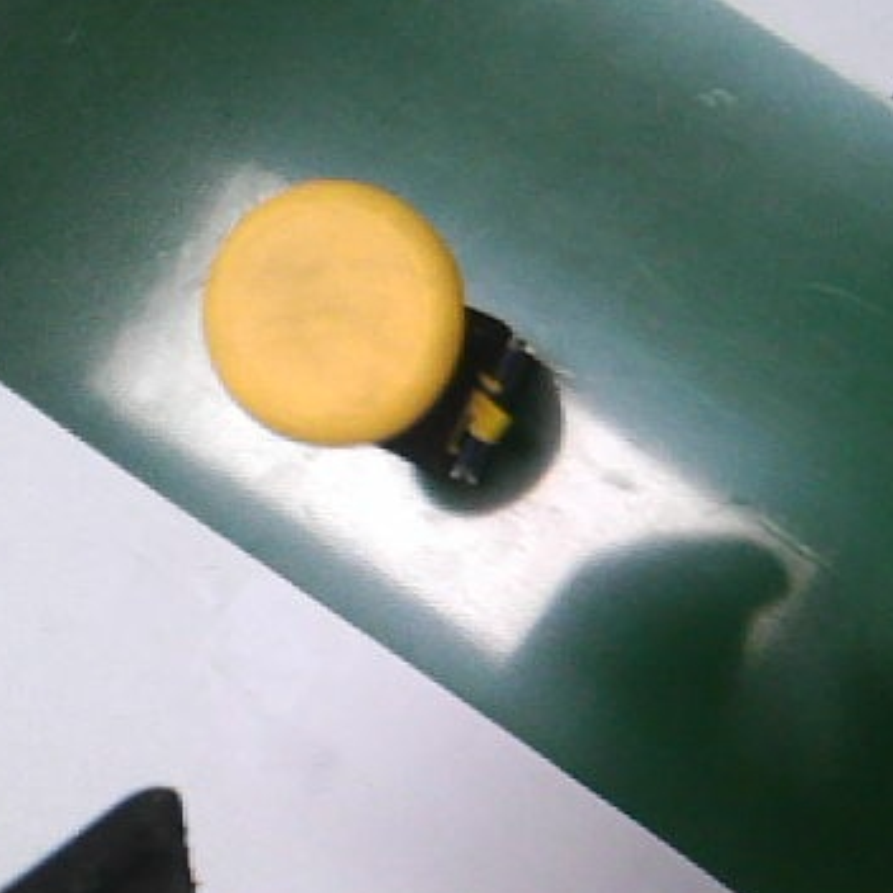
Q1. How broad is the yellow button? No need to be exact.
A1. 0.03 m

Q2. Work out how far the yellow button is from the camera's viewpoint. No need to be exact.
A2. 0.15 m

